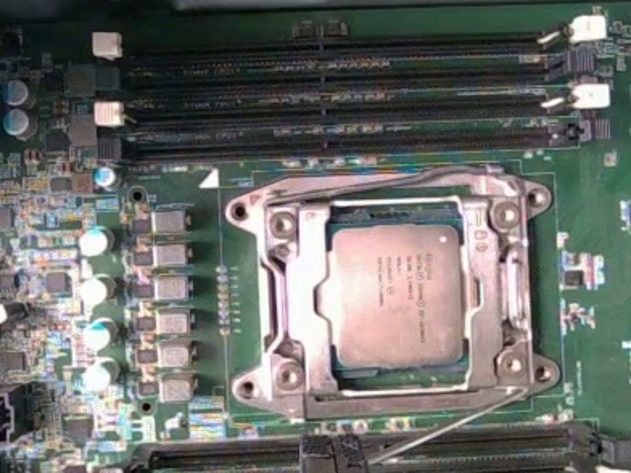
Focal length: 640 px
depth at the silver cpu cover at (x=293, y=295) (cm) ... 19.6
depth of the point at (x=164, y=322) (cm) ... 19.3
the point at (x=219, y=2) depth (cm) ... 19.7
the point at (x=467, y=155) depth estimate (cm) ... 20.4
camera range to the point at (x=179, y=180) (cm) ... 19.9
the point at (x=82, y=460) z distance from camera (cm) ... 20.0
